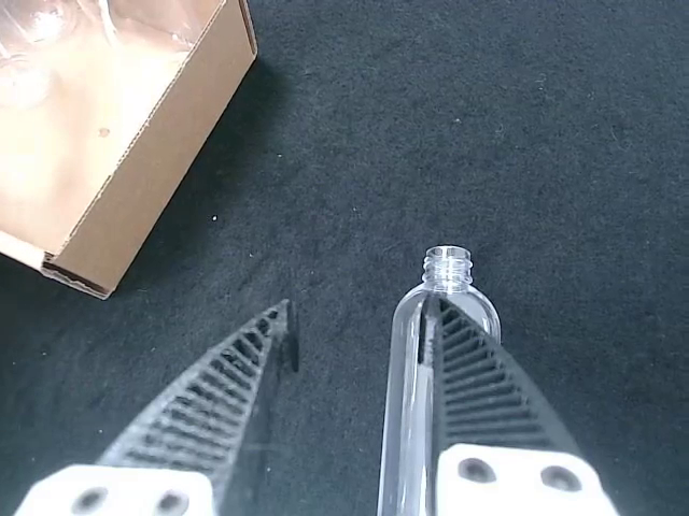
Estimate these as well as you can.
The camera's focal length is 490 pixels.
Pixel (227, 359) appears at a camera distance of 10.6 cm.
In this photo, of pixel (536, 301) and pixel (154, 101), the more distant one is pixel (154, 101).
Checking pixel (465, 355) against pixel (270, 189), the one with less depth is pixel (465, 355).
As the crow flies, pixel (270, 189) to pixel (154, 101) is 8.2 cm.
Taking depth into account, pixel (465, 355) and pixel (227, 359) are 5.3 cm apart.
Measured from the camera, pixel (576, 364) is 20.8 cm away.
